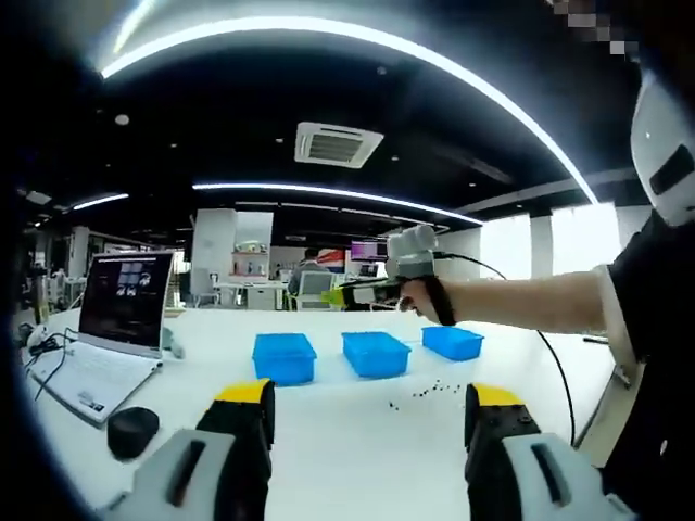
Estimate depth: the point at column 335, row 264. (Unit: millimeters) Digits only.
4725
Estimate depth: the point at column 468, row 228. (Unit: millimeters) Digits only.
4564
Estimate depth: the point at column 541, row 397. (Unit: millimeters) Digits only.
277
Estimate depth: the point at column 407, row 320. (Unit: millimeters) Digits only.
1041
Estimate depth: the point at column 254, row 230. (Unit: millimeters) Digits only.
3838
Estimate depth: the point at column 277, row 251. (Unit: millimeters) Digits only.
4698
